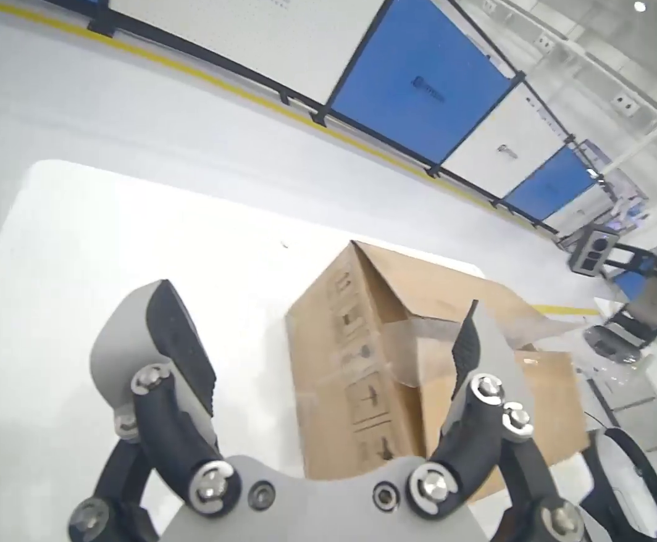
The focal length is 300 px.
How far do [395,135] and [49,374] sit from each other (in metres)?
2.952

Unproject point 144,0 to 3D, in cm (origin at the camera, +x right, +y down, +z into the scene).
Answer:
(-102.4, -149.9, 158.7)

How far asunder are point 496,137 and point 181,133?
289.8cm

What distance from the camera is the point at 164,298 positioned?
0.098 metres

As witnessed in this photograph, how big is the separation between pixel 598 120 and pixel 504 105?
3.505m

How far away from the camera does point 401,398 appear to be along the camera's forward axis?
217 millimetres

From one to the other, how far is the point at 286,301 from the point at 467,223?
2921mm

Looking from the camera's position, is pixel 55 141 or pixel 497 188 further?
pixel 497 188

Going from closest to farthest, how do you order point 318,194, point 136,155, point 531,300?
point 136,155 → point 318,194 → point 531,300

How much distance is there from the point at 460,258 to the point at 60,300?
2475 mm

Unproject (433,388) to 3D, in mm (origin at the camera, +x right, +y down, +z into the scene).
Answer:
(76, 85, 209)

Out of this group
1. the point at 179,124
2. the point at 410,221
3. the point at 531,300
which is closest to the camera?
the point at 179,124

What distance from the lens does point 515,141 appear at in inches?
120.55

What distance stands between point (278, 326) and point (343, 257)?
14.5 centimetres

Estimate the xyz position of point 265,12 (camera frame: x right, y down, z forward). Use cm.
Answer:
(-38.5, -155.7, 178.4)

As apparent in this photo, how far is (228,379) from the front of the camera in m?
0.316

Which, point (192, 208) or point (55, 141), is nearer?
point (192, 208)

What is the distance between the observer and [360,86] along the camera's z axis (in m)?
2.296

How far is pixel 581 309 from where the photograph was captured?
3401mm

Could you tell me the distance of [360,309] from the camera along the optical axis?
0.893ft

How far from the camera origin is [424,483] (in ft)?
0.177

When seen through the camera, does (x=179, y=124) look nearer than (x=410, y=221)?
Yes

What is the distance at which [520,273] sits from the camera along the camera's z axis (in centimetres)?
292.1
